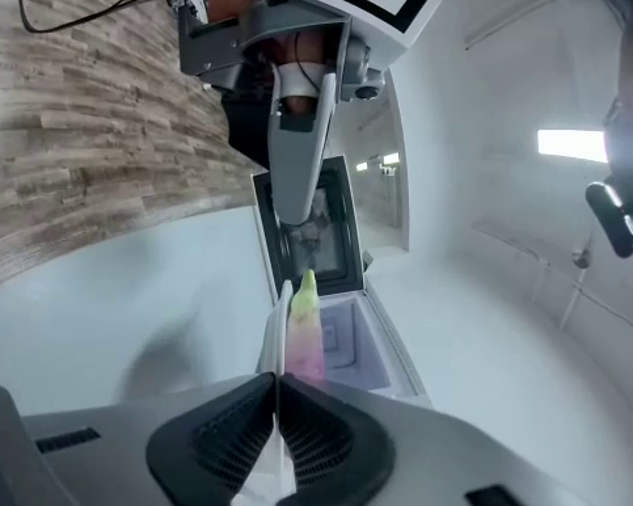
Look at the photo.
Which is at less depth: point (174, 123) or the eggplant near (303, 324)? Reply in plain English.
Looking at point (174, 123) and the eggplant near (303, 324), the camera sits closer to the eggplant near (303, 324).
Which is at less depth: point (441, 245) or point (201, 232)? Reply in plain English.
Looking at point (441, 245) and point (201, 232), the camera sits closer to point (201, 232).
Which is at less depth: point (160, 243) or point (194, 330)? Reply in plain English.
Looking at point (160, 243) and point (194, 330), the camera sits closer to point (160, 243).
